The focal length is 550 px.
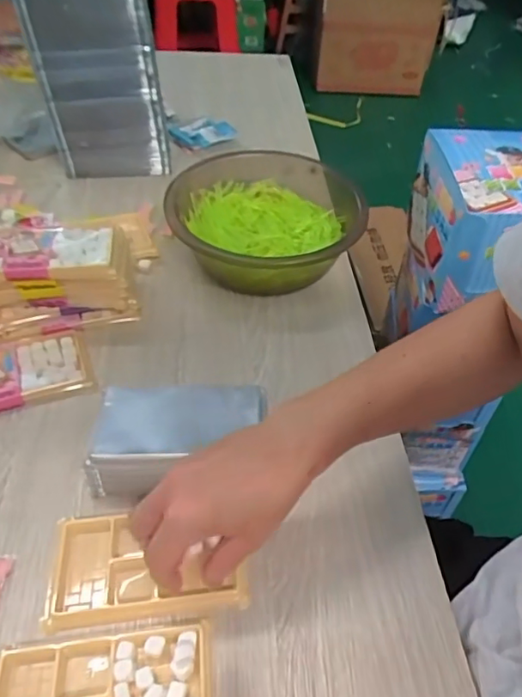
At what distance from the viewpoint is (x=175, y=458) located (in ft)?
1.415

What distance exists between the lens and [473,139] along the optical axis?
1.950 feet

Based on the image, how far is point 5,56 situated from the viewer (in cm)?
112.3

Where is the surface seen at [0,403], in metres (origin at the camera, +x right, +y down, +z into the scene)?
(-0.231, 0.048, 0.509)

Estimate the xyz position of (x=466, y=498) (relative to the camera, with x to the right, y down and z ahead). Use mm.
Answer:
(340, 247, 889)

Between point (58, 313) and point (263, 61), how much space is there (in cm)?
85.3

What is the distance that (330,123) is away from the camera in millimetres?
2554

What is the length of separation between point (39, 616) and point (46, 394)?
0.195 metres

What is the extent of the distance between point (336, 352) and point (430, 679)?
0.310 m

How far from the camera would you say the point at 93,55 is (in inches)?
27.02

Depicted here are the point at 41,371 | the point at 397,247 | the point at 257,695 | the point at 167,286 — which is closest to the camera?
the point at 257,695

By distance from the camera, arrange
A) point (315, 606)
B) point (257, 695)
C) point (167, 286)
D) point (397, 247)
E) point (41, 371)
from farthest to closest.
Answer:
point (397, 247) > point (167, 286) > point (41, 371) > point (315, 606) > point (257, 695)

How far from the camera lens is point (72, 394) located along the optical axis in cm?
52.6

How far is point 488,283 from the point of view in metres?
0.552

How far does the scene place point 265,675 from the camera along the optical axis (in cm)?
36.7

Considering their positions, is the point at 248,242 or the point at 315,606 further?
the point at 248,242

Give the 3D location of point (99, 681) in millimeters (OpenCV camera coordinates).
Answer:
(-104, 215, 369)

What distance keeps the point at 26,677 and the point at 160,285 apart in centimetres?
38.5

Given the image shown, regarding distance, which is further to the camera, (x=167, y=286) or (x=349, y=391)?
(x=167, y=286)

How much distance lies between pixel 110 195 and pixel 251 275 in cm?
34.1

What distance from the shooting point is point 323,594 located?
406 millimetres

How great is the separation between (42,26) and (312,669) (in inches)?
28.15

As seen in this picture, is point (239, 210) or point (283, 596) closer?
point (283, 596)
